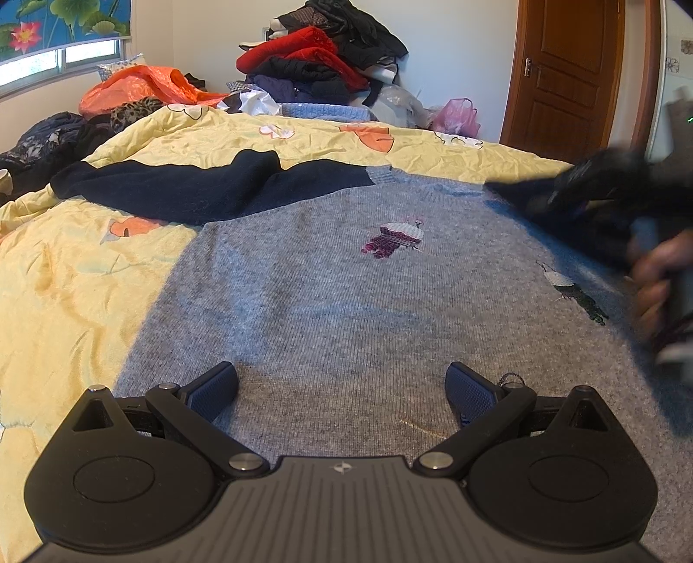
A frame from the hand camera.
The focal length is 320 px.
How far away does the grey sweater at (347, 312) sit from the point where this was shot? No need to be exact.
0.17 meters
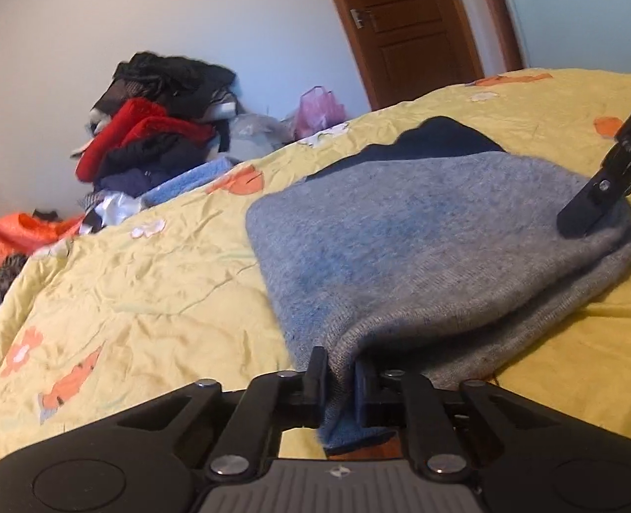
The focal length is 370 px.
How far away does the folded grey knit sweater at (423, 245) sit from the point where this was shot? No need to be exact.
0.18 meters
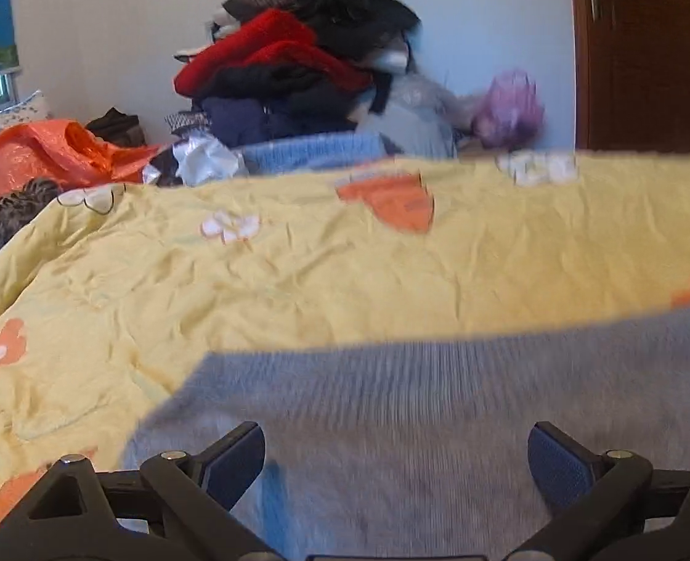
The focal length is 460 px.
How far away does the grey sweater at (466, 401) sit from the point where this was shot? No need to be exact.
0.19 meters
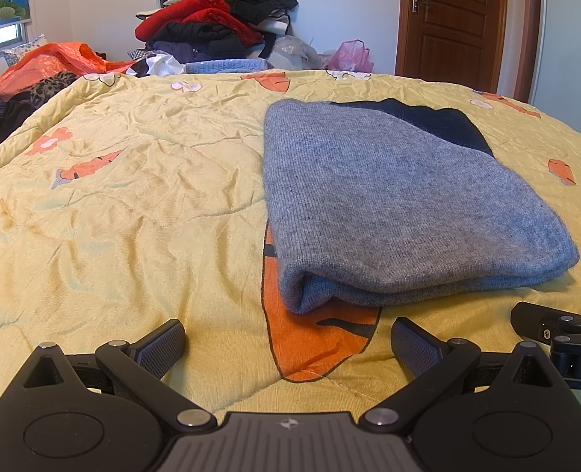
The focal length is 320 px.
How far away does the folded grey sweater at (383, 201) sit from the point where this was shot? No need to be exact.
0.19 meters
